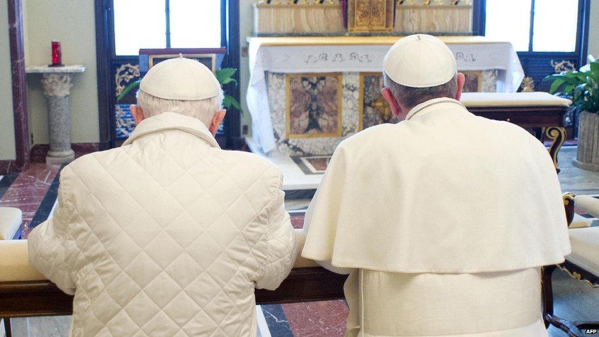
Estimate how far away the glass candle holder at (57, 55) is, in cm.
807.0
